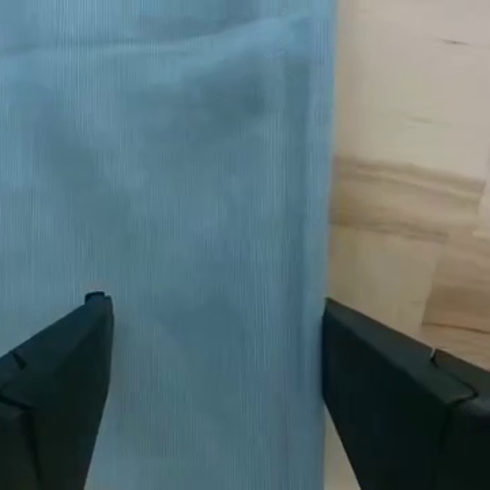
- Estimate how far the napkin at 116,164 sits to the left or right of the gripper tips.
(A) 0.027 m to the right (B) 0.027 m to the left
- (B) 0.027 m to the left
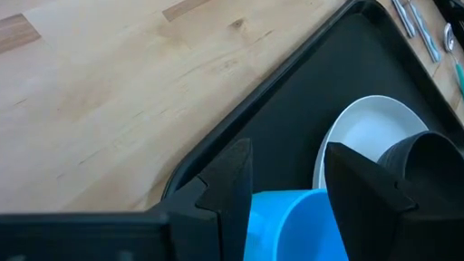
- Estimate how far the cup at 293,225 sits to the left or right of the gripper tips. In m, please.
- 0.019 m to the right
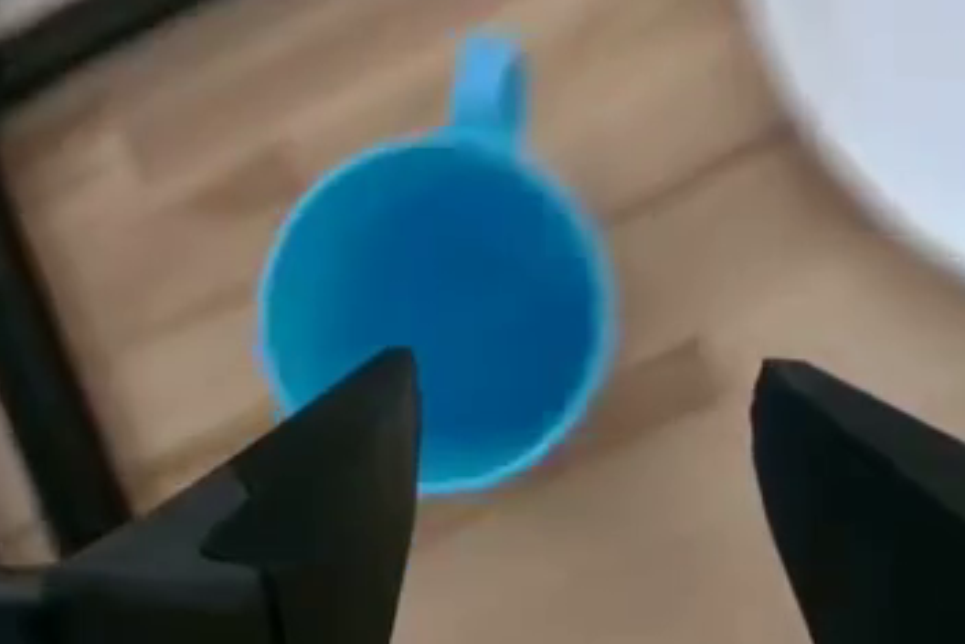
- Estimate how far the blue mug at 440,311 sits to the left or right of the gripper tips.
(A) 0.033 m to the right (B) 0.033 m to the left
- (B) 0.033 m to the left
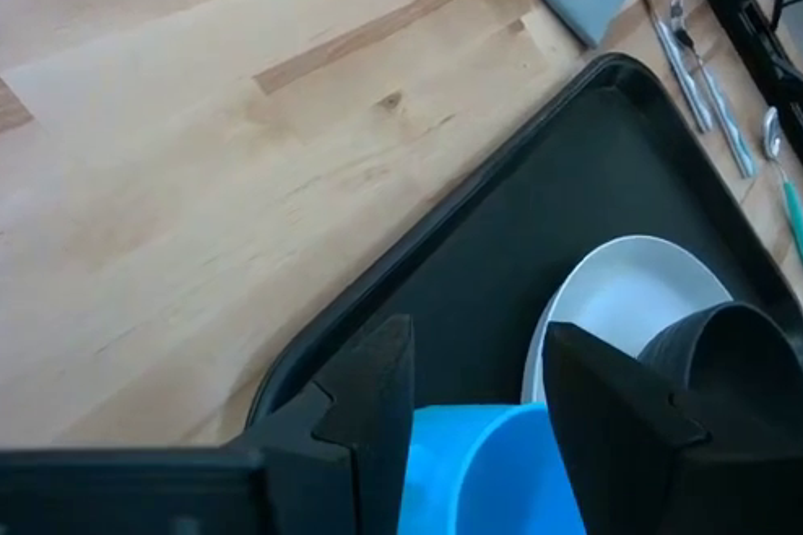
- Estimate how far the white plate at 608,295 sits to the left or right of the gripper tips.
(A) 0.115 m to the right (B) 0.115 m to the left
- (A) 0.115 m to the right
